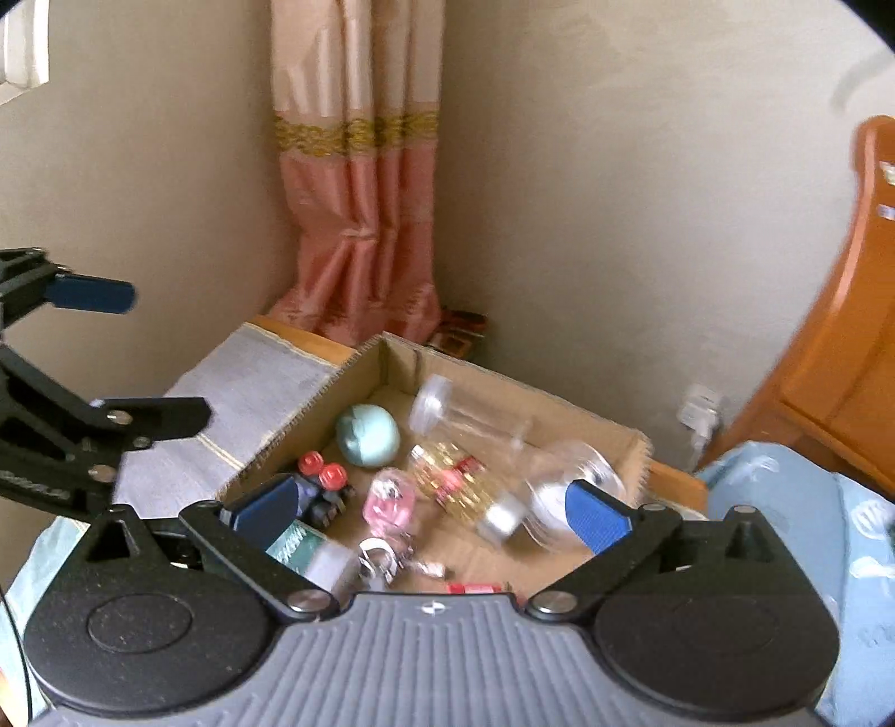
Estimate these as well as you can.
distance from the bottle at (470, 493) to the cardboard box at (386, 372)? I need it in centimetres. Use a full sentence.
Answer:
Measured in 3D, the distance from the bottle at (470, 493) to the cardboard box at (386, 372) is 15.2 centimetres.
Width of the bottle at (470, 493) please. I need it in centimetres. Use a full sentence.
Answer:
The bottle at (470, 493) measures 4.4 centimetres across.
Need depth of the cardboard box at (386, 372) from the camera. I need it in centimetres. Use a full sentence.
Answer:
The cardboard box at (386, 372) has a depth from the camera of 39.5 centimetres.
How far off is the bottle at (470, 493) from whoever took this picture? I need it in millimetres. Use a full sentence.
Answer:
The bottle at (470, 493) lies at roughly 297 millimetres from the camera.
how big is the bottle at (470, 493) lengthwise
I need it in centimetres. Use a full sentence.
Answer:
In the real world, the longest dimension of the bottle at (470, 493) is about 9.6 centimetres.
